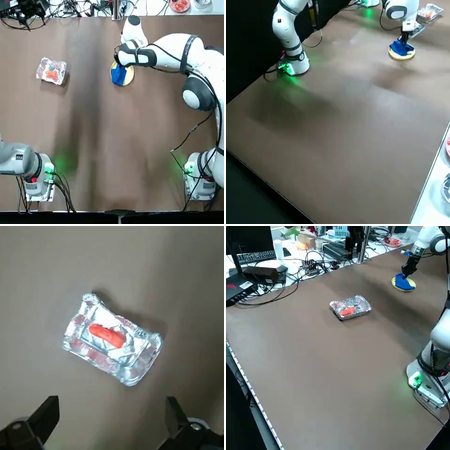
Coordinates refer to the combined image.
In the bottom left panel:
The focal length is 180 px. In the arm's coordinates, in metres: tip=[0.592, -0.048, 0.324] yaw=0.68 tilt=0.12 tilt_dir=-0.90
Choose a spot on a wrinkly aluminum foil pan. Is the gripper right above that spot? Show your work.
Wrinkly aluminum foil pan: pixel (113, 345)
Where the gripper would land: (122, 330)
Offset right in the picture ≈ -0.022 m
Offset up in the picture ≈ -0.038 m
Picture right, in the arm's axes = (cos(yaw), sin(yaw)) = (cos(0.68), sin(0.68)) = (0.778, 0.629)
Picture up, in the arm's axes = (-sin(yaw), cos(yaw)) = (-0.629, 0.778)
Move = offset right × picture right + offset up × picture up = -0.022 × (0.778, 0.629) + (-0.038) × (-0.629, 0.778) = (0.007, -0.043) m
New position = tip + move = (0.592, -0.048) + (0.007, -0.043) = (0.599, -0.091) m
Distance to move = √(0.007² + (-0.043)²) = 0.044 m
Lined up (within 0.02 m)? 0.044 ≥ 0.02, so no
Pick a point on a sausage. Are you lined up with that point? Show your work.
Sausage: pixel (107, 334)
Where the gripper would land: (122, 330)
Offset right in the picture ≈ -0.037 m
Offset up in the picture ≈ -0.010 m
Picture right, in the arm's axes = (cos(yaw), sin(yaw)) = (cos(0.68), sin(0.68)) = (0.778, 0.629)
Picture up, in the arm's axes = (-sin(yaw), cos(yaw)) = (-0.629, 0.778)
Move = offset right × picture right + offset up × picture up = -0.037 × (0.778, 0.629) + (-0.010) × (-0.629, 0.778) = (-0.022, -0.031) m
New position = tip + move = (0.592, -0.048) + (-0.022, -0.031) = (0.570, -0.079) m
Distance to move = √((-0.022)² + (-0.031)²) = 0.038 m
Lined up (within 0.02 m)? 0.038 ≥ 0.02, so no
